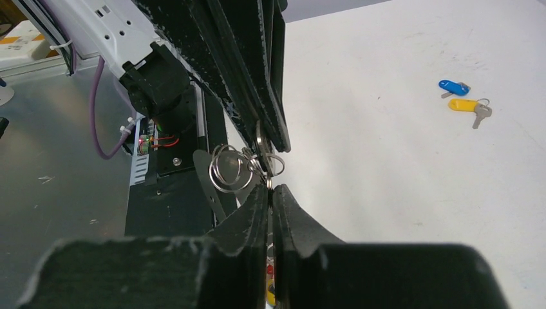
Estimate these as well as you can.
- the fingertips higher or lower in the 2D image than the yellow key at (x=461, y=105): lower
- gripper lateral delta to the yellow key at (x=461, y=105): right by 0.310 m
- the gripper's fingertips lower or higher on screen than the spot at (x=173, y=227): higher
